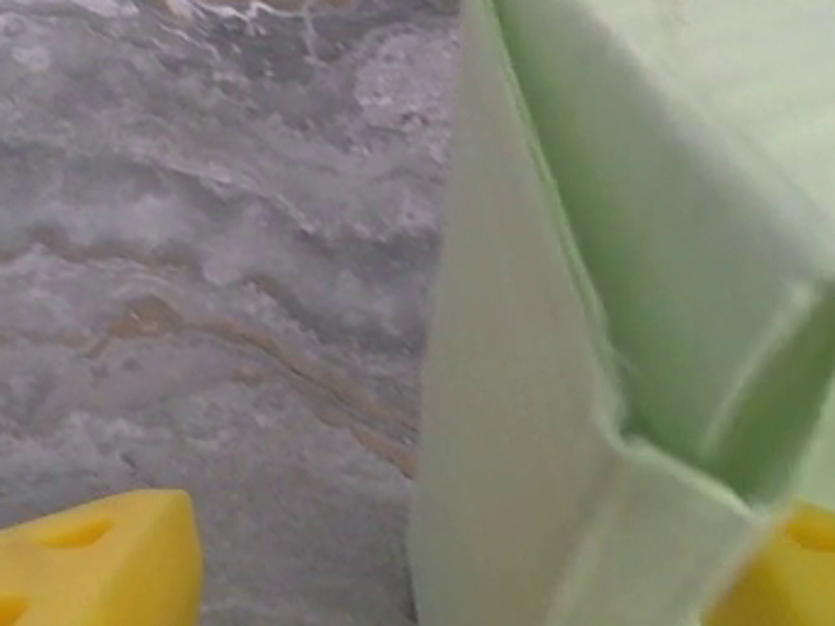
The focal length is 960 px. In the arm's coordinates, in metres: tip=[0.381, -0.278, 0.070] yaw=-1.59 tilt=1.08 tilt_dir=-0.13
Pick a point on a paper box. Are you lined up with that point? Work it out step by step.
Paper box: at (665, 330)
Spot straight below the gripper: (446, 543)
Gap right in the image ≈ 0.003 m
Gap up in the image ≈ -0.001 m
Image right, in the arm's axes = (cos(yaw), sin(yaw)) = (cos(-1.59), sin(-1.59)) = (-0.019, -1.000)
Image up, in the arm's axes = (-sin(yaw), cos(yaw)) = (1.000, -0.019)
Move = gap right × image right + gap up × image up = 0.003 × (-0.019, -1.000) + (-0.001) × (1.000, -0.019) = (-0.001, -0.003) m
Target = tip + move = (0.381, -0.278) + (-0.001, -0.003) = (0.380, -0.281) m
Distance to move = √((-0.001)² + (-0.003)²) = 0.003 m
Lined up (within 0.02 m)? 0.003 < 0.02, so yes
